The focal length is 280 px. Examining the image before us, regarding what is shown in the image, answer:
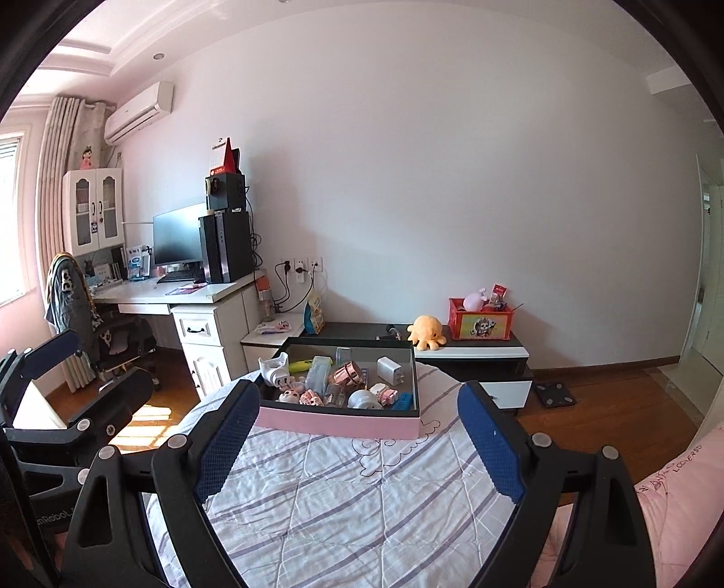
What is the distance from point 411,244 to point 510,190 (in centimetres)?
66.5

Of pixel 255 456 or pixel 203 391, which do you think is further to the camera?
pixel 203 391

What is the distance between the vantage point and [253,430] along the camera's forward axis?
40.7 cm

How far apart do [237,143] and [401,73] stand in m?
1.073

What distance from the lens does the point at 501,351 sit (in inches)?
48.27

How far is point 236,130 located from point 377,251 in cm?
120.2

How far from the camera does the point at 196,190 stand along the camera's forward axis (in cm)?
152.8

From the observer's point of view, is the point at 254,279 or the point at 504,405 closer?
the point at 504,405

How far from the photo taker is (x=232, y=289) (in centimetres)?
129.5

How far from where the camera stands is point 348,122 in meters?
1.296

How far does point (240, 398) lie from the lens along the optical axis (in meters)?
0.096

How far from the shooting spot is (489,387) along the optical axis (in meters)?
1.224

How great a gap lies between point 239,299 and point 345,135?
3.473ft

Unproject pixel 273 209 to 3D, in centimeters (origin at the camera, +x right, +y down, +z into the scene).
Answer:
(-48.5, -58.9, 150.5)

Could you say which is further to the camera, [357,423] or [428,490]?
[357,423]

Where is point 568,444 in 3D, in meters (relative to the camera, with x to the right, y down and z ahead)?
(1.088, 0.693, 1.001)

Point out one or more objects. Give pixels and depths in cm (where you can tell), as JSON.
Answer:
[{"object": "box", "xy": [337, 419], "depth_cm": 38.9}, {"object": "white charger cube", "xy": [390, 371], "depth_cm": 51.4}, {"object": "blue block", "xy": [403, 401], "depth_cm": 45.4}, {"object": "white plug adapter", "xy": [275, 369], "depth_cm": 45.5}, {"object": "clear plastic case", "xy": [317, 371]}, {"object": "round quilt-covered table", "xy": [344, 511], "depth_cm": 27.0}]

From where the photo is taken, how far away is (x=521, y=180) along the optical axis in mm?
1249
